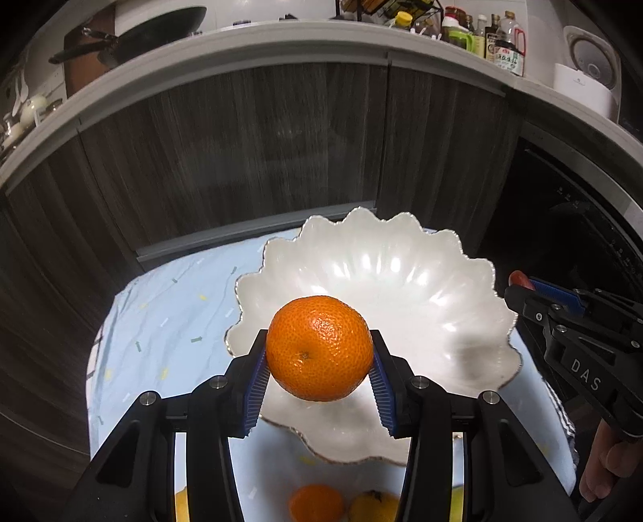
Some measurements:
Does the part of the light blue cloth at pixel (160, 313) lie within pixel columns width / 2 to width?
no
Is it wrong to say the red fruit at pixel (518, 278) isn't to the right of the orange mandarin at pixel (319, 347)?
yes
